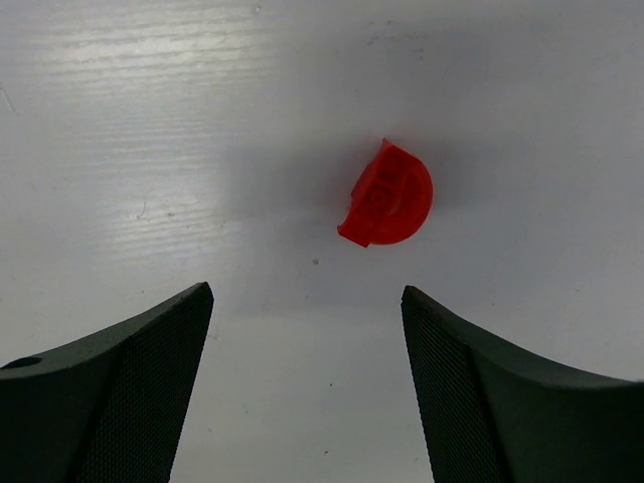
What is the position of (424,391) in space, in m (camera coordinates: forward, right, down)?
(0.117, 0.031, 0.044)

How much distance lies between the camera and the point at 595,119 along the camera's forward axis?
18.6 cm

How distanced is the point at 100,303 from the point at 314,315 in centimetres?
11.7

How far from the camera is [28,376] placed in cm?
6.2

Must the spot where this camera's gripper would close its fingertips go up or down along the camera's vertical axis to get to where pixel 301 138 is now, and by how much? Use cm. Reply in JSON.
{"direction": "up", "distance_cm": 6.7}

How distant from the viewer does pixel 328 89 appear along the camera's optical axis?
174mm

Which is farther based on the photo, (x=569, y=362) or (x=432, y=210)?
(x=569, y=362)

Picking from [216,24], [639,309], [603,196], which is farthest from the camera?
[639,309]

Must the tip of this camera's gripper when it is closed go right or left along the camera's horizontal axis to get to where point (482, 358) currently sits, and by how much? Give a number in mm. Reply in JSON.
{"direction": "right", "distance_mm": 39}

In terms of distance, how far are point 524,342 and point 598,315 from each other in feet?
0.15

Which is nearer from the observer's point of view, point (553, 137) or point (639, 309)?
point (553, 137)

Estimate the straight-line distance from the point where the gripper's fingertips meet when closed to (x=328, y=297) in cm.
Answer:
7.2

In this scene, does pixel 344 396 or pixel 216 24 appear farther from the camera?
pixel 344 396

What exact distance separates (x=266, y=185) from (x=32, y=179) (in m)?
0.11

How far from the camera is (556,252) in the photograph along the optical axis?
215mm

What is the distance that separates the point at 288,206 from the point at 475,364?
5.24 inches

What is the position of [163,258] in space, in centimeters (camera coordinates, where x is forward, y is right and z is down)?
(20.4, -8.1, 0.7)

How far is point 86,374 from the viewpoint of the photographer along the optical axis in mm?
73

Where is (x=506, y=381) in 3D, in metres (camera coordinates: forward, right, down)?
(0.066, 0.031, 0.023)

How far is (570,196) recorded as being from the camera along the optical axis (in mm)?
202

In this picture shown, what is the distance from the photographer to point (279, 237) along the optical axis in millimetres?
202

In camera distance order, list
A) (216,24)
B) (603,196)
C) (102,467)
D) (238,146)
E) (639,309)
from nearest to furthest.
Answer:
1. (102,467)
2. (216,24)
3. (238,146)
4. (603,196)
5. (639,309)

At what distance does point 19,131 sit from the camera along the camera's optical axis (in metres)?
0.17

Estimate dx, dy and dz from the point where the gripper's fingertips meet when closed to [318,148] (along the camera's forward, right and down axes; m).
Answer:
(0.035, 0.005, -0.062)

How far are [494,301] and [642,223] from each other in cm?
8.7

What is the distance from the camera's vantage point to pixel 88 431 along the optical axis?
0.07 m

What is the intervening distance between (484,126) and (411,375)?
0.15 m
